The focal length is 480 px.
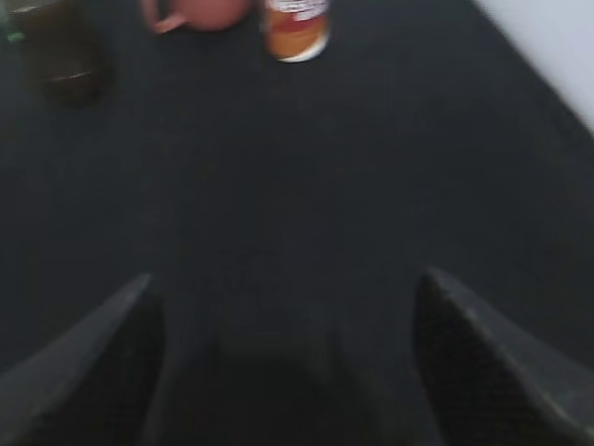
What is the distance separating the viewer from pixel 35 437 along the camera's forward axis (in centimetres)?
6.6

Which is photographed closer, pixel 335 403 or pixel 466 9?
pixel 335 403

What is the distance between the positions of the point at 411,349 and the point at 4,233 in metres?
0.279

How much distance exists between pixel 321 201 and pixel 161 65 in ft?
0.672

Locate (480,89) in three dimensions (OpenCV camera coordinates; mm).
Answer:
(147, -107, 390)

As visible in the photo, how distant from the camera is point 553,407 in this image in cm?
6.5

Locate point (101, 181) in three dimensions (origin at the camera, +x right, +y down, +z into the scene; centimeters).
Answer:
(-14.4, -3.0, 35.7)

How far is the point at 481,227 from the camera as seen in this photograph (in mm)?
320

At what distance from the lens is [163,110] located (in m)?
0.395

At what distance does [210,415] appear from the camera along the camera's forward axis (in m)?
0.265

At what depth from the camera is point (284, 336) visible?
0.941ft

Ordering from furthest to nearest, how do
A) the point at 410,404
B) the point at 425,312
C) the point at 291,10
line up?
the point at 291,10
the point at 410,404
the point at 425,312

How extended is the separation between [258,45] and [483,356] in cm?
40.1

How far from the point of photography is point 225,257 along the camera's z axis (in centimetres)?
31.7

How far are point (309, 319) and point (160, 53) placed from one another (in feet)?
0.942

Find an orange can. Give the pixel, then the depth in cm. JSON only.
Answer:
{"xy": [296, 22], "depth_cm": 39.2}

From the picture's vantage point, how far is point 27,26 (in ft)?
1.054
